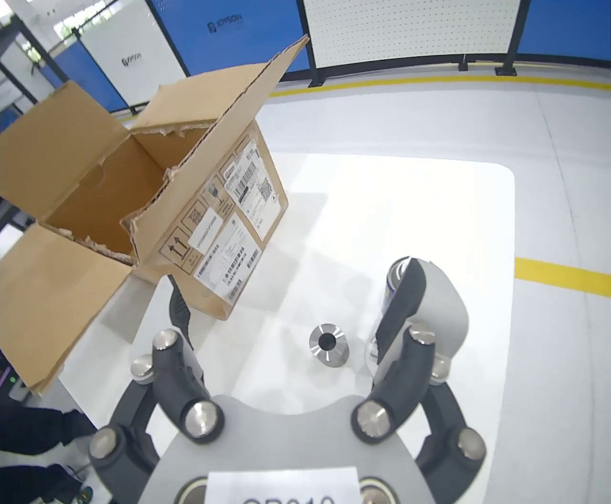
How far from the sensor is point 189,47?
85.29 inches

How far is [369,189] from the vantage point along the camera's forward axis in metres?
0.38

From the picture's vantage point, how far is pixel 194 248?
0.25 metres

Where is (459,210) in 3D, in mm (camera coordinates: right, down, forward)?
(235, -65, 315)

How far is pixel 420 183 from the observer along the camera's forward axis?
14.03 inches

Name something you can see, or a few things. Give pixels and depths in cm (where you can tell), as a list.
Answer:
- can (392,286)
- metal cylinder (326,343): 23.7 cm
- box (142,190): 46.8 cm

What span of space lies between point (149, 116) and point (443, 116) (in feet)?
5.57

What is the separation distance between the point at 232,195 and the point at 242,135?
0.243ft

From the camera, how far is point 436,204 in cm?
33.0

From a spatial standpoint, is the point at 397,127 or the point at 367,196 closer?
the point at 367,196

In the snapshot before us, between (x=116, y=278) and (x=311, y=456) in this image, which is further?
(x=116, y=278)

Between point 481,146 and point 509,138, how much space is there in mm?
164

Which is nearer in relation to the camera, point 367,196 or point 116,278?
point 116,278

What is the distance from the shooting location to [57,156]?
355 mm

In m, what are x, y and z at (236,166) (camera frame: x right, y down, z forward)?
(-0.072, -0.109, 0.278)

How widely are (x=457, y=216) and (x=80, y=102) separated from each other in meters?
0.65

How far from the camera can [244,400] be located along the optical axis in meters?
0.27

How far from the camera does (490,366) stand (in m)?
0.22
